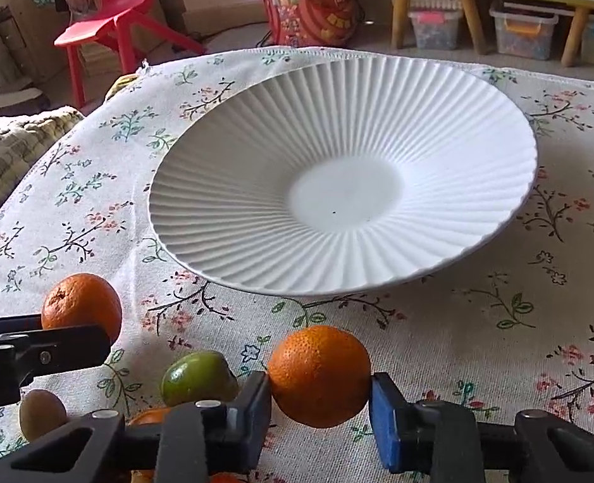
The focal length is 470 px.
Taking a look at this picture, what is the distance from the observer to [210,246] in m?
0.220

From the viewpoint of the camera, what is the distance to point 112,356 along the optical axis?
0.739 ft

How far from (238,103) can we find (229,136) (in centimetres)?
2.9

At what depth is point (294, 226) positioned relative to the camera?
251 millimetres

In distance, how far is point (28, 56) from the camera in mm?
1684

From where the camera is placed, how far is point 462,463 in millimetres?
67

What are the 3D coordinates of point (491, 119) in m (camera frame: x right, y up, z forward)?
(0.108, 0.069, 0.242)

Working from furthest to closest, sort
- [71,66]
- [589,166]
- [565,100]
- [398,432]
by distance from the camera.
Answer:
[71,66] → [565,100] → [589,166] → [398,432]

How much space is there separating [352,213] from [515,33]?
39.75 inches

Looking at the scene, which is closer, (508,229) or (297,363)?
(297,363)

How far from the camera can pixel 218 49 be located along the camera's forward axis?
139.5 cm

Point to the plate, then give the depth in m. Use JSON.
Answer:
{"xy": [222, 199], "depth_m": 0.264}

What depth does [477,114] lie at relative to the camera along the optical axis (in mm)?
252

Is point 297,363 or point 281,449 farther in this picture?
point 281,449

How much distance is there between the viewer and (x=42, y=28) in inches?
64.72

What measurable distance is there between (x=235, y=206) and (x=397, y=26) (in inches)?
41.15

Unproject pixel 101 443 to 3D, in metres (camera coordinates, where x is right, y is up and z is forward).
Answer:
(-0.035, -0.035, 0.074)
